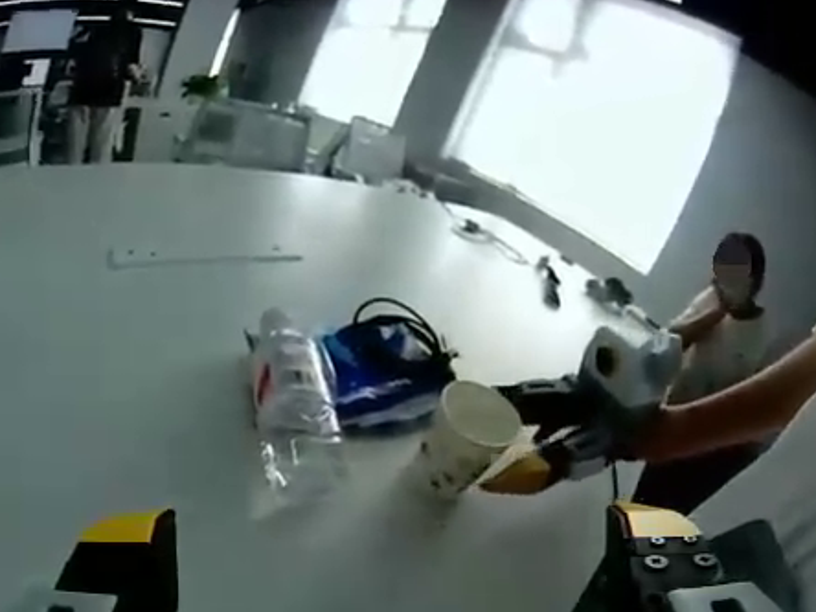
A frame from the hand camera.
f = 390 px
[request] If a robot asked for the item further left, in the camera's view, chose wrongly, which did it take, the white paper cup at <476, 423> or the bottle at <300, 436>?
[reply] the white paper cup
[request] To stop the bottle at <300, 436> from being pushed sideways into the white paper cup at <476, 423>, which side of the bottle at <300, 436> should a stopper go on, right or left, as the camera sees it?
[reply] right
